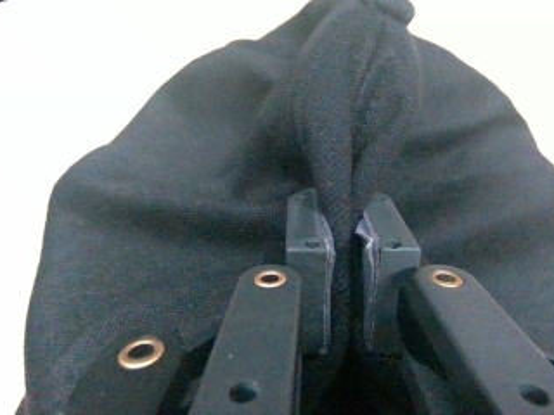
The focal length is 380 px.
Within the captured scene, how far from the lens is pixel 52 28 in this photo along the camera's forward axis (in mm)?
319

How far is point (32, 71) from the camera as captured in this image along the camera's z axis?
30.0cm

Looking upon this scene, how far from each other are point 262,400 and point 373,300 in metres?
0.04

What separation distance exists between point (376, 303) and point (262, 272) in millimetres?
27

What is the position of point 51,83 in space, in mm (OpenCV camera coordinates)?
(-169, -93, 292)

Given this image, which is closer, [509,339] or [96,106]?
[509,339]

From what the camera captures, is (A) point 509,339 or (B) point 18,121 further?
(B) point 18,121

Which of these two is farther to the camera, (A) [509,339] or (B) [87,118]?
(B) [87,118]

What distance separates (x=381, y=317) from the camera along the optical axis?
3.28 inches

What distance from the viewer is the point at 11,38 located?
0.32 metres

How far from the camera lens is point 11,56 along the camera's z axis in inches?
12.23

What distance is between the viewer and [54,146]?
0.880 ft

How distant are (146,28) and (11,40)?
0.373 ft

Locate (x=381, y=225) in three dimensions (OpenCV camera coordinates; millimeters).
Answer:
(25, 4, 89)

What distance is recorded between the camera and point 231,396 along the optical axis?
0.05 m

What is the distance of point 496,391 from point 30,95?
339mm

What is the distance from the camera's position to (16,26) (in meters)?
0.33

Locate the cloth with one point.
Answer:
[194,199]
